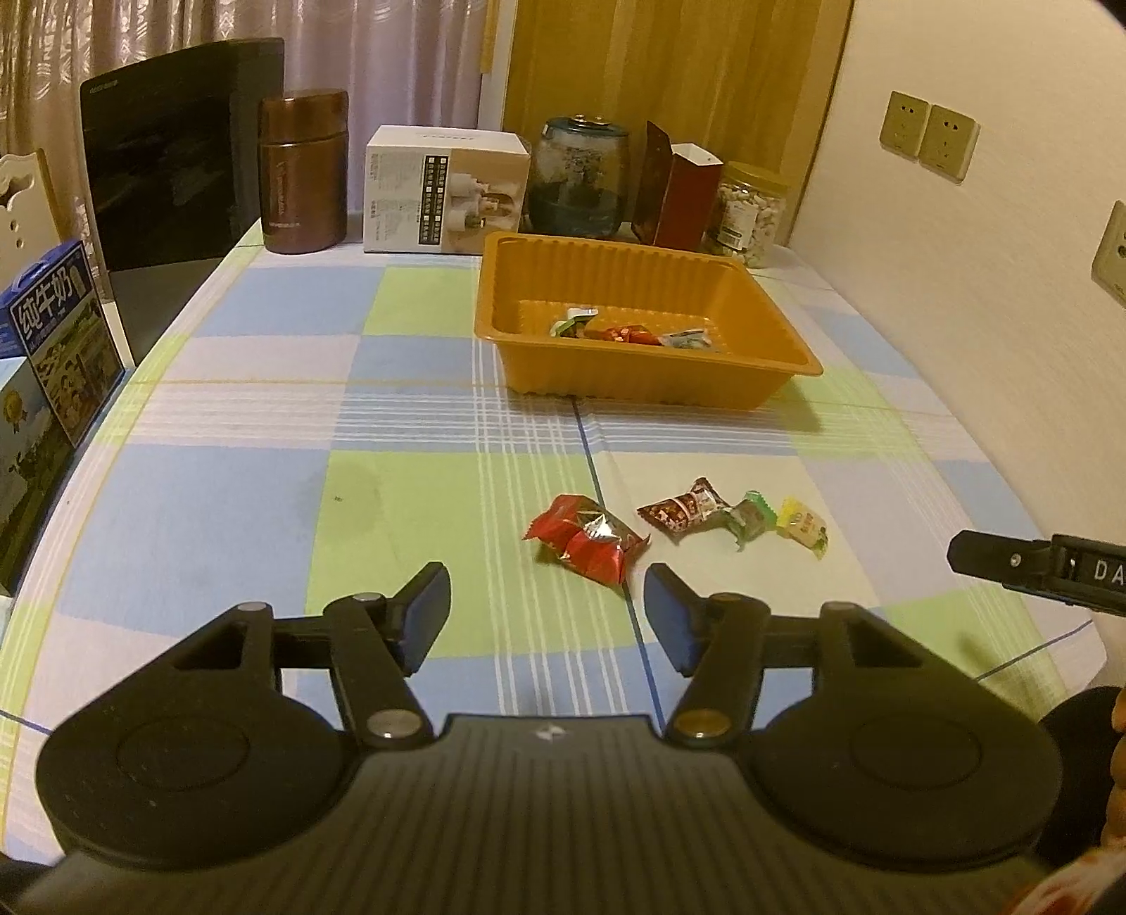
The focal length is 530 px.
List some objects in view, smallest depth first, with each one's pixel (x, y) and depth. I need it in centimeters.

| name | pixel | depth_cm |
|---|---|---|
| red candy wrapper | [586, 538] | 28.0 |
| brown wrapped candy | [690, 510] | 31.2 |
| green wrapped candy | [752, 516] | 31.7 |
| yellow wrapped candy | [796, 521] | 31.8 |
| green wrapped candy | [572, 326] | 43.4 |
| red candy wrapper | [632, 333] | 45.1 |
| brown cylindrical canister | [303, 136] | 45.6 |
| orange plastic basket | [528, 283] | 50.4 |
| white cardboard box | [442, 190] | 52.1 |
| black monitor | [169, 140] | 55.1 |
| dark glass jar | [578, 187] | 57.6 |
| dark red box | [676, 196] | 58.8 |
| clear plastic jar | [748, 210] | 62.7 |

